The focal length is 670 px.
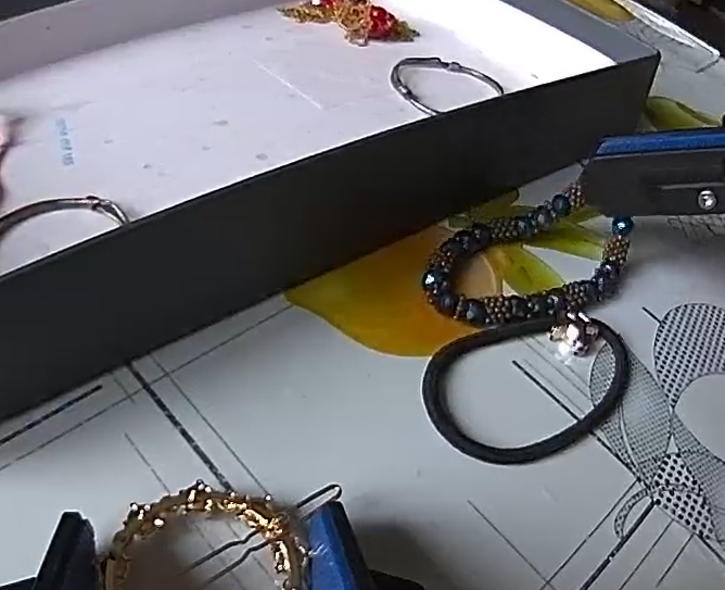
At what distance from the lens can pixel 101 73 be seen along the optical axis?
241 millimetres

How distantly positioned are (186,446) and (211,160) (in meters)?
0.102

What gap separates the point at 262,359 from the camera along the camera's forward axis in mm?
157

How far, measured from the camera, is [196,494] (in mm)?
124

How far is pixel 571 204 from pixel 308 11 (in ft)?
0.545

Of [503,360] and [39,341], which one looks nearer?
[39,341]

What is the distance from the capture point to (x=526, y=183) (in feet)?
0.746

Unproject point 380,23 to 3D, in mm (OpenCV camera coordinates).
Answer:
(13, -122, 287)

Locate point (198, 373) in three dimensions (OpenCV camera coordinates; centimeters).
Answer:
(-3.8, 1.8, 15.1)

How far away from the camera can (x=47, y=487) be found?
124mm

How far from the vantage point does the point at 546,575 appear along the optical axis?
0.422ft

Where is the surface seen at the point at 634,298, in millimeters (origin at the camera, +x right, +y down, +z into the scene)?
(84, -1, 195)

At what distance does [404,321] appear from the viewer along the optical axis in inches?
6.80

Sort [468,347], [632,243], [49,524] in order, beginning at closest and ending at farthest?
[49,524], [468,347], [632,243]

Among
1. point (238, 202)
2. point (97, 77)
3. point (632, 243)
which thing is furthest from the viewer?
point (97, 77)

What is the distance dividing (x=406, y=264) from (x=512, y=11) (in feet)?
0.549

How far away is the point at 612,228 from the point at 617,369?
5.2 centimetres

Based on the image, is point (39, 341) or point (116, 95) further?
point (116, 95)

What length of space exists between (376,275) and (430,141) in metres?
0.039

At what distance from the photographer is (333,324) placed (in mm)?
168

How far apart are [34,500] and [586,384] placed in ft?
0.446

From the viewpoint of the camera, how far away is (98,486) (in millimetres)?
126

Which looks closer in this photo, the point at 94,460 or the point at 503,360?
the point at 94,460
